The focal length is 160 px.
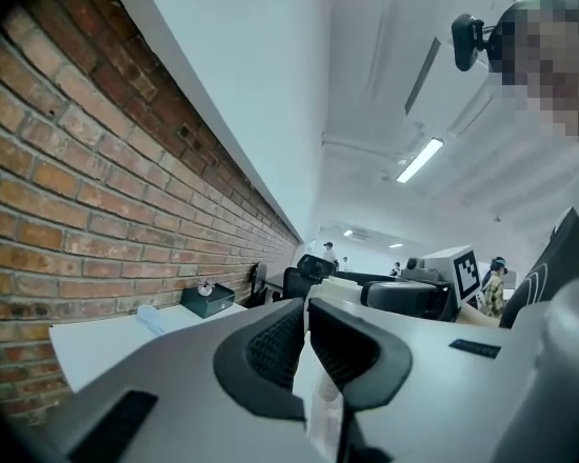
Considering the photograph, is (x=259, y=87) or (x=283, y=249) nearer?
(x=259, y=87)

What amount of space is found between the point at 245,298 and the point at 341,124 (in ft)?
8.51

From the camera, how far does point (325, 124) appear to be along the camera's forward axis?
78.80 inches

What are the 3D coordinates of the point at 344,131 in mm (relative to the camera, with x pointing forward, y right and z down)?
(2143, 854, -1591)

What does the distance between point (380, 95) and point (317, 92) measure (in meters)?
0.94

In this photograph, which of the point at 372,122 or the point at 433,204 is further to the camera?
the point at 433,204

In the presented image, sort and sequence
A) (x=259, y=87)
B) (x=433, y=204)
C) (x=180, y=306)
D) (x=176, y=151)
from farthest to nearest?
(x=433, y=204) → (x=180, y=306) → (x=259, y=87) → (x=176, y=151)

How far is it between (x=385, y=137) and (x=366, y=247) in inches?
123.34

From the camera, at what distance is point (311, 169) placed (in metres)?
1.91

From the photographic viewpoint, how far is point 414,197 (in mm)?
3095

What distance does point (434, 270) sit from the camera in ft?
0.50

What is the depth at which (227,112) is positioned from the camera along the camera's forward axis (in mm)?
389

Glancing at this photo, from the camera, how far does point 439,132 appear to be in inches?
45.57

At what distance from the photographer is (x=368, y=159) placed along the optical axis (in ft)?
7.60

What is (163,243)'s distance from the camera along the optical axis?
477 millimetres

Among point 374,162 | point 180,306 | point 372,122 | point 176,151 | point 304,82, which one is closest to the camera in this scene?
point 176,151

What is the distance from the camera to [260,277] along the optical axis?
135.8 centimetres

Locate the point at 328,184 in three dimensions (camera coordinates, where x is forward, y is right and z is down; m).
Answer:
(3.602, 0.933, -1.117)

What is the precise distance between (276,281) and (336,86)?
95.31 inches

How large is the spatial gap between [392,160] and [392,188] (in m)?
1.61

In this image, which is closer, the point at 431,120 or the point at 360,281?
the point at 360,281

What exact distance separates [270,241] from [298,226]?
0.59 meters

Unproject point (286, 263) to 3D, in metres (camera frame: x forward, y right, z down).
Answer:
(2.804, -0.050, 0.571)
